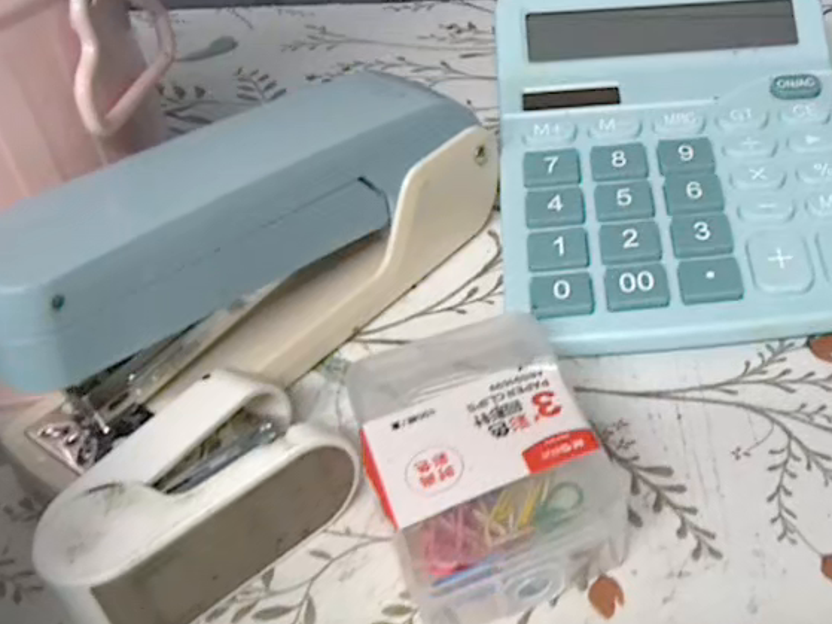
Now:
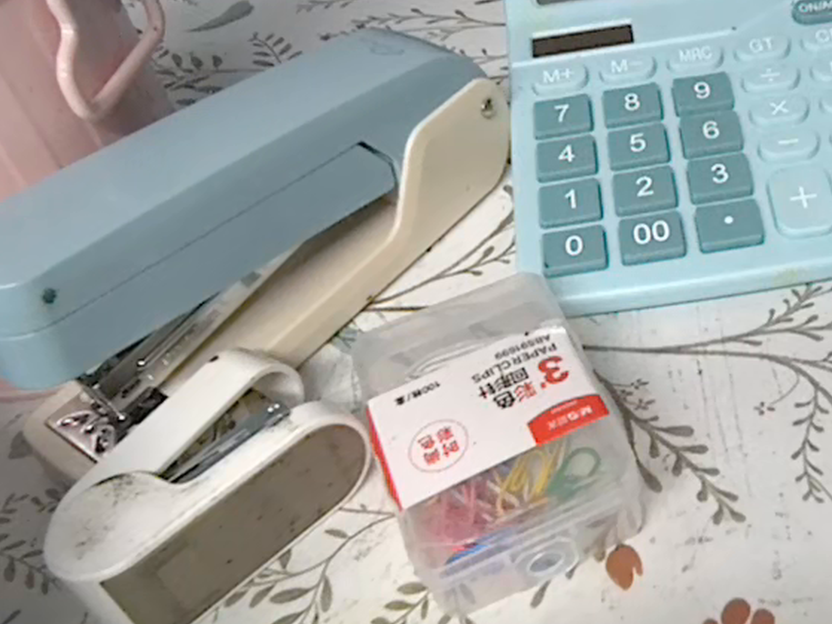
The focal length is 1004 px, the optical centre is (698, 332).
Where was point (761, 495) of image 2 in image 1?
[738, 534]
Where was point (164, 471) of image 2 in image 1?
[156, 482]
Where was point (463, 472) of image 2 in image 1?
[457, 497]
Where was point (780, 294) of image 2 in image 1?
[755, 347]
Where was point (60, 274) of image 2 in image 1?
[70, 282]
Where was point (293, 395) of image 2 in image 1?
[282, 417]
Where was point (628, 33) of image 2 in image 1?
[615, 95]
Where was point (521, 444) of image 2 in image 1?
[515, 473]
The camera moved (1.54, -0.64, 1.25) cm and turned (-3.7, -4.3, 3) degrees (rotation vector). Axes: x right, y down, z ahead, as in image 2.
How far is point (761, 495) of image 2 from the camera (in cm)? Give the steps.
In image 1: (738, 534)
Lens distortion: small, but non-square pixels can throw off triangulation
Estimated depth ≈ 23.4 cm
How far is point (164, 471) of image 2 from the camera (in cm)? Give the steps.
In image 1: (156, 482)
Lens distortion: small, but non-square pixels can throw off triangulation
Estimated depth ≈ 22.4 cm
